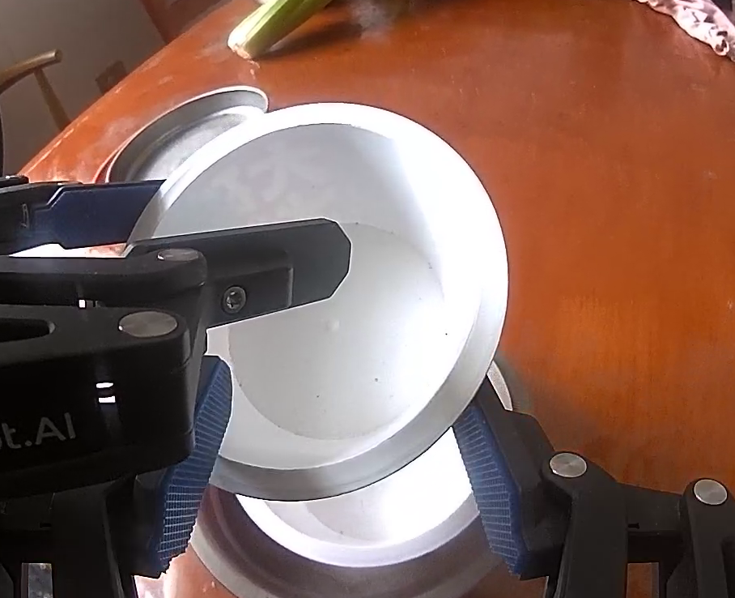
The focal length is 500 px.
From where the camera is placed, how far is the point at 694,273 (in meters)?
0.265

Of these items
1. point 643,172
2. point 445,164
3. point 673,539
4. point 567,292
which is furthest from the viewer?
point 643,172

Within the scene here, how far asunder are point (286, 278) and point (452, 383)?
4.1cm

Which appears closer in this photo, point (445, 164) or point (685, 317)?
point (445, 164)

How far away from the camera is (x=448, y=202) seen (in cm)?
12.9

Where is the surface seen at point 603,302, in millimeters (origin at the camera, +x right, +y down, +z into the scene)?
(135, 5, 264)

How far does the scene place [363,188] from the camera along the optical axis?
0.506 feet

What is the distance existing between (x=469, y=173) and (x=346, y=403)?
77mm

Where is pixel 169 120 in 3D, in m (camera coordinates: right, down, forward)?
(-0.169, -0.150, 0.384)

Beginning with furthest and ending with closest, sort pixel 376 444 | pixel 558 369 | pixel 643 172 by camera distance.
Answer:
pixel 643 172
pixel 558 369
pixel 376 444

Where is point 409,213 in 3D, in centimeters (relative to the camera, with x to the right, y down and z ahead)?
(1.3, -2.6, 15.1)

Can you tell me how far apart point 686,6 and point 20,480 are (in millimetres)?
716

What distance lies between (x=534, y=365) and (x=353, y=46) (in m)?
0.410

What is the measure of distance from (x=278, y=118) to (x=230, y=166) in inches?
0.83

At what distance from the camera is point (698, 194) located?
0.996 ft

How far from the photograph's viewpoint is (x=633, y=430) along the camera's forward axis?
217 millimetres

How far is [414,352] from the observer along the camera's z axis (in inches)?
5.96

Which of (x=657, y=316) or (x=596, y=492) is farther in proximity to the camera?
(x=657, y=316)

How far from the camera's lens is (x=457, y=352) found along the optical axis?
0.107m

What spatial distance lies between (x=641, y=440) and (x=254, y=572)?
0.183 meters

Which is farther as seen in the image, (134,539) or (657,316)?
(657,316)

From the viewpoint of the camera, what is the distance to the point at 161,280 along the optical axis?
0.072 meters

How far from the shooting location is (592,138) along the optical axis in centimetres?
35.3
